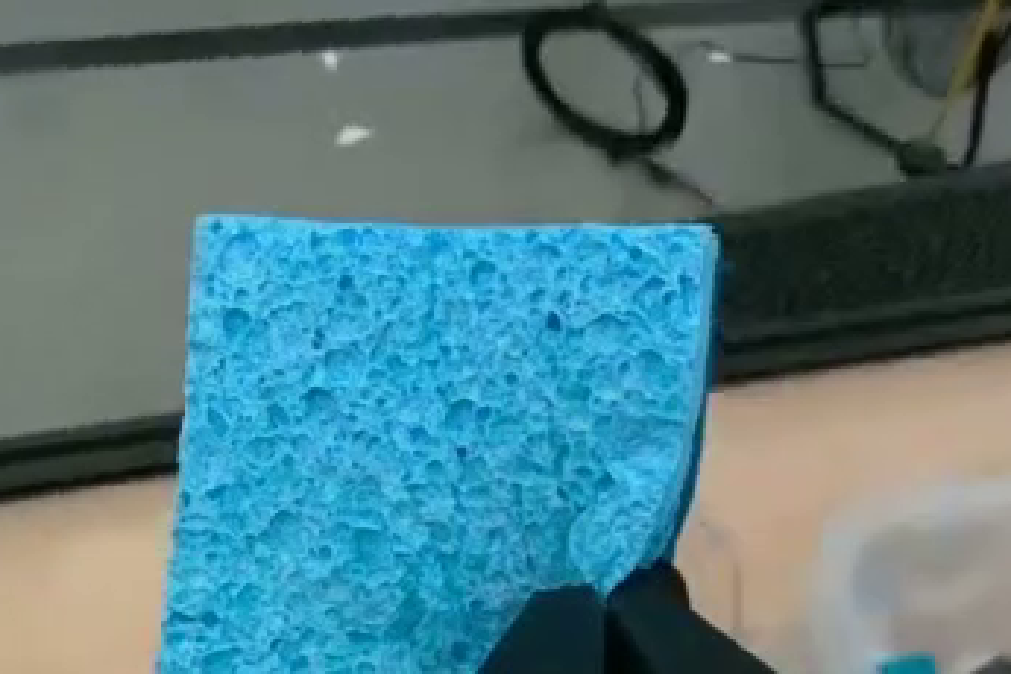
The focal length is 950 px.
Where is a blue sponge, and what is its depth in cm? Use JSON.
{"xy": [446, 382], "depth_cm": 10.3}
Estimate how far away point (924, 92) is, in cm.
170.6
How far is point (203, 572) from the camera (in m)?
0.106
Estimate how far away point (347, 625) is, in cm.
10.3
